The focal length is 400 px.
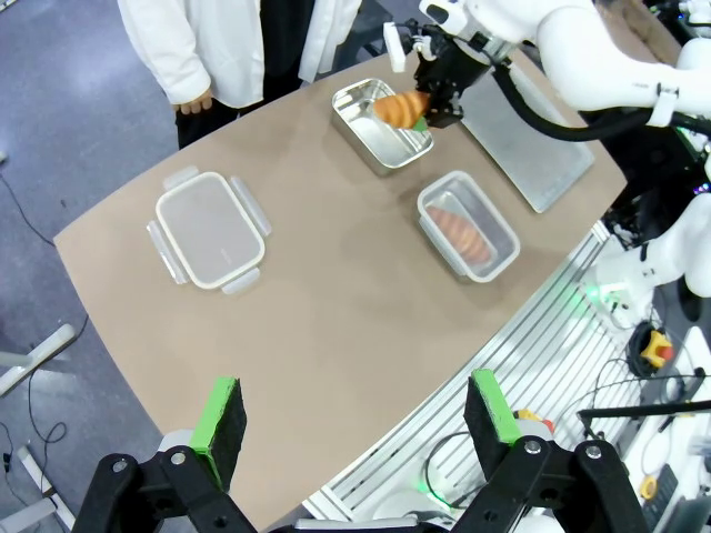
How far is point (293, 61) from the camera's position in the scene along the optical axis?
0.818 m

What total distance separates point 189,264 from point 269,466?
337 mm

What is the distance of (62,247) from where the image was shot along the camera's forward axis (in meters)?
0.562

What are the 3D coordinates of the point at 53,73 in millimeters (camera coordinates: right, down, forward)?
(-1638, -1081, 1552)

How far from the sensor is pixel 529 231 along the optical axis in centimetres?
77.4

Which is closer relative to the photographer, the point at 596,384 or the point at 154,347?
the point at 154,347

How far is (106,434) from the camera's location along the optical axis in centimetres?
125.1

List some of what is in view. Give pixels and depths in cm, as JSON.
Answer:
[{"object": "held bread", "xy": [399, 109], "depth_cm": 56.5}, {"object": "container", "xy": [379, 136], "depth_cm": 74.5}]

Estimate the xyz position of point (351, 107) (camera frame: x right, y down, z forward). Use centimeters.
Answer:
(-0.7, -32.3, 74.2)

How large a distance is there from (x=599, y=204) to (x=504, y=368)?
1.514 feet

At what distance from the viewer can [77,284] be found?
554mm

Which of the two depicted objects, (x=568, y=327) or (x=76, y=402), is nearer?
(x=568, y=327)

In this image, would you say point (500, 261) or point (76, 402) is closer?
point (500, 261)

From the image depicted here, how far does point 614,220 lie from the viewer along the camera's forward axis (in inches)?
72.75

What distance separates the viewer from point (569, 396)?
0.856 metres

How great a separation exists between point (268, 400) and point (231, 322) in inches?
5.18

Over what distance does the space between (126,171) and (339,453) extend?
1544 millimetres

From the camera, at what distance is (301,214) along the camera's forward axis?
67.1cm
